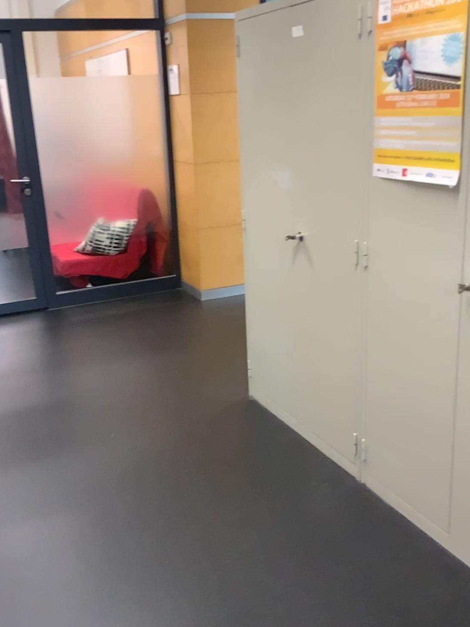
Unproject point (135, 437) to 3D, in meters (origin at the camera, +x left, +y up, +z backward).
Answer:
(0.47, -0.59, -3.25)

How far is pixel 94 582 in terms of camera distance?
226 cm

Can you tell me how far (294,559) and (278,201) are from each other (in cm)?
150

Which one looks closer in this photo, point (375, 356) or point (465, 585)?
point (465, 585)

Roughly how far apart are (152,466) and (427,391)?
4.20ft

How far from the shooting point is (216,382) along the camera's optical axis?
386 cm

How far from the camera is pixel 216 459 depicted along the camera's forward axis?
3.03m

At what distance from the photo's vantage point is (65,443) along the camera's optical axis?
10.5ft

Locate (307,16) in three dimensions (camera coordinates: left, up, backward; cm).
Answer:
(-27, 112, -256)

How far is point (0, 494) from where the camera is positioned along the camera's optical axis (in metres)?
2.79

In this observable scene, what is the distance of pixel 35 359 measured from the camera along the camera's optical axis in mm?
4296

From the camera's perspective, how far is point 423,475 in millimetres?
2416

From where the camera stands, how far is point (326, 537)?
2453 mm

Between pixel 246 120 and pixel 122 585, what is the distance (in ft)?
6.58

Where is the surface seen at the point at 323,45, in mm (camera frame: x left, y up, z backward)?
(-327, 989, -2511)

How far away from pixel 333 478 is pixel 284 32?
1.83 m

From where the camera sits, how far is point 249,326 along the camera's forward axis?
135 inches

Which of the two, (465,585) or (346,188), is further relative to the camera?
(346,188)

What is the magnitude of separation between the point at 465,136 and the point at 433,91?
0.19 m

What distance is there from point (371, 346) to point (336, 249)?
0.41 meters
